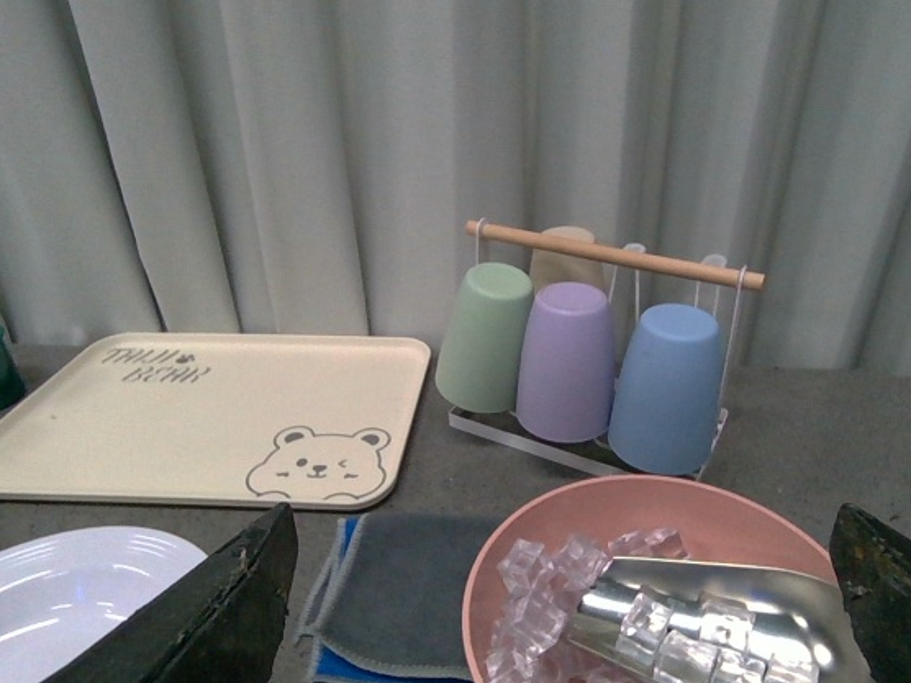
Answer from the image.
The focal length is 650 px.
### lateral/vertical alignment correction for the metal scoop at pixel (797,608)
The move is 13.5 centimetres right and 18.2 centimetres down.

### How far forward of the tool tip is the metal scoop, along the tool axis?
13.7 centimetres along the approach axis.

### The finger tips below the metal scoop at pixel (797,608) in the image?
No.

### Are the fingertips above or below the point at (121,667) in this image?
In the image, the fingertips are above the point at (121,667).

